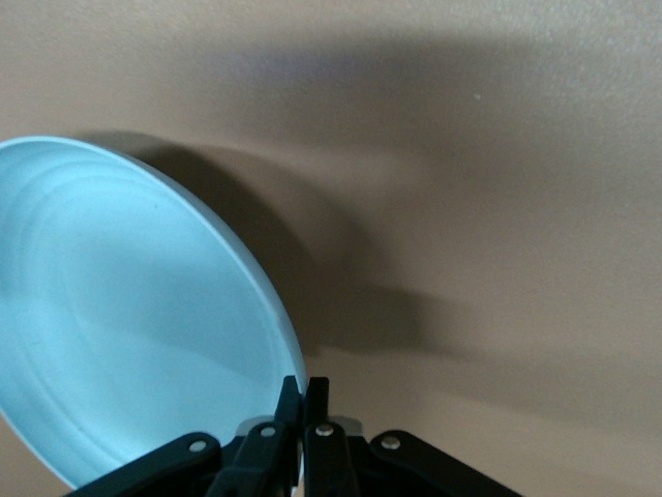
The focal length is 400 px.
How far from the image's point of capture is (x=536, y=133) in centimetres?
13.5

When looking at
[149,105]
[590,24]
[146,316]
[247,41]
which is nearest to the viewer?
[590,24]

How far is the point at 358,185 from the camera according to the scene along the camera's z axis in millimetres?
161

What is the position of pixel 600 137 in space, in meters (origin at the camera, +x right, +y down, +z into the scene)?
(0.087, -0.037, 0.130)

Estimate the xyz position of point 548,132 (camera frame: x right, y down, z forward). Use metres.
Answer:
(0.072, -0.040, 0.133)

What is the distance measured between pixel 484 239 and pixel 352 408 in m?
0.114

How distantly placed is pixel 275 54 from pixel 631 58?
0.116 meters

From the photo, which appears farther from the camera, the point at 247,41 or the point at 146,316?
the point at 146,316

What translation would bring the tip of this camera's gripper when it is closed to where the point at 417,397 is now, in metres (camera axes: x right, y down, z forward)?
(0.052, 0.012, 0.031)

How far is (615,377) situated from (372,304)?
0.103 meters

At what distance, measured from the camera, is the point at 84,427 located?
21.8 centimetres

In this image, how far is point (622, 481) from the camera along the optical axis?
180 mm

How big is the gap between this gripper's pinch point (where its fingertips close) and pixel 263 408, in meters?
0.035

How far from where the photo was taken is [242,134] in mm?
166

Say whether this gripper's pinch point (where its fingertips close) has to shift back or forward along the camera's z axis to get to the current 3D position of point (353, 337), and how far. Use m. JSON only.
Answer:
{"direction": "forward", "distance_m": 0.028}

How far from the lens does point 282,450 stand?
10.8cm

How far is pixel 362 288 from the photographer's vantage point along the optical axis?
180 millimetres

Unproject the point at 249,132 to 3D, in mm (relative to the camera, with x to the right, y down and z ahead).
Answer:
(-35, -49, 165)

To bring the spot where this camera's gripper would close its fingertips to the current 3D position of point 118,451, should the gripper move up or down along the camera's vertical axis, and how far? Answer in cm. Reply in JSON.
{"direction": "down", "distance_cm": 5.1}

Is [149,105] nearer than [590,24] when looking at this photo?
No

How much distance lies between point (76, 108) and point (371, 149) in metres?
0.141

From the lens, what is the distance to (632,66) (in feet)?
0.394

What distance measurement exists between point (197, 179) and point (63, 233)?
0.068 metres

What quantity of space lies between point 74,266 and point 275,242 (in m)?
0.101

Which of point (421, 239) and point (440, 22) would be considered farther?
point (421, 239)

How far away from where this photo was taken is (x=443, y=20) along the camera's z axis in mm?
129

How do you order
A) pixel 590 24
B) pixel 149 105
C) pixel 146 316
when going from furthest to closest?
pixel 146 316, pixel 149 105, pixel 590 24
